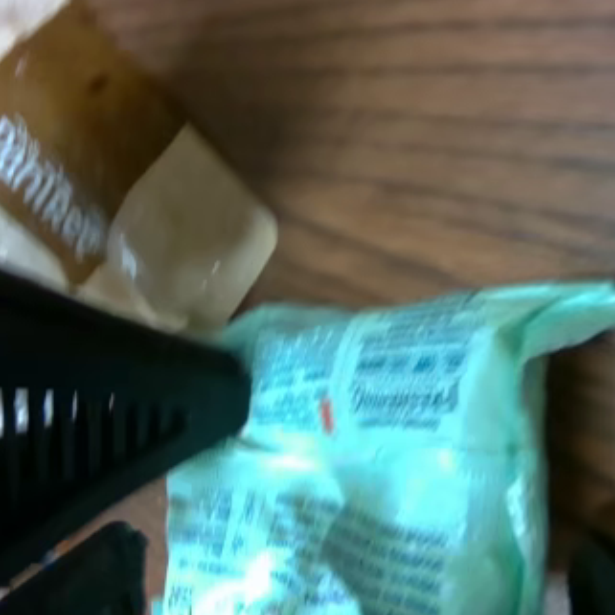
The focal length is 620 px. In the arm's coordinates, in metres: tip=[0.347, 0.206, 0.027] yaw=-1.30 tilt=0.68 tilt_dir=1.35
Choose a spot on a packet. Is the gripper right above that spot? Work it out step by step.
Packet: pixel (357, 522)
Going straight down, the gripper lands at: (404, 534)
Gap right in the picture: about -0.012 m
Gap up in the picture: about -0.002 m
Picture right, in the arm's axes = (cos(yaw), sin(yaw)) = (cos(-1.30), sin(-1.30)) = (0.267, -0.964)
Picture up, in the arm's axes = (-sin(yaw), cos(yaw)) = (0.964, 0.267)
Move = gap right * picture right + gap up * picture up = -0.012 * (0.267, -0.964) + (-0.002) * (0.964, 0.267) = (-0.005, 0.011) m
New position = tip + move = (0.347, 0.206) + (-0.005, 0.011) = (0.342, 0.217) m
Length of the move = sqrt((-0.005)^2 + 0.011^2) = 0.012 m
Lined up (within 0.02 m)? 0.012 < 0.02, so yes
